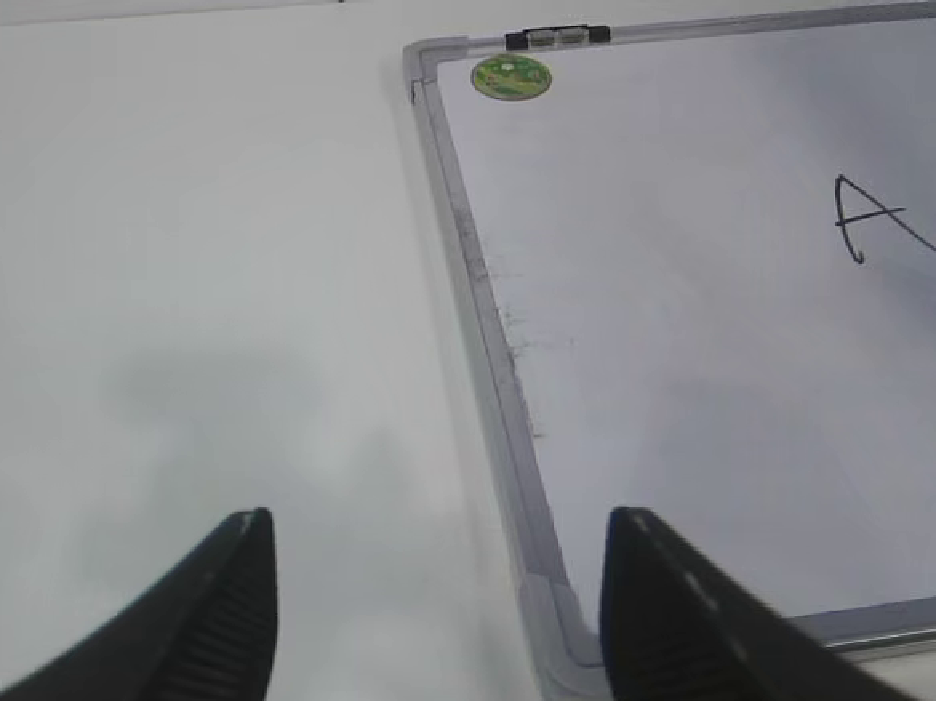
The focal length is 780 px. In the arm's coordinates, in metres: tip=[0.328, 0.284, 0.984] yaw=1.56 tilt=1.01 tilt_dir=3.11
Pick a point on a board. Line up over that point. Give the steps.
Board: pixel (680, 320)
Going straight down, the gripper lands: below the image
Gap right in the image ≈ 0.133 m
Gap up in the image ≈ 0.211 m
Image right, in the arm's axes = (cos(yaw), sin(yaw)) = (cos(1.56), sin(1.56)) = (0.011, 1.000)
Image up, in the arm's axes = (-sin(yaw), cos(yaw)) = (-1.000, 0.011)
Move = gap right × image right + gap up × image up = 0.133 × (0.011, 1.000) + 0.211 × (-1.000, 0.011) = (-0.210, 0.135) m
Goal = tip + move = (0.328, 0.284) + (-0.210, 0.135) = (0.118, 0.419) m
Distance to move = √((-0.210)² + 0.135²) = 0.250 m
Lined up before the move (within 0.02 m)? 0.250 ≥ 0.02, so no
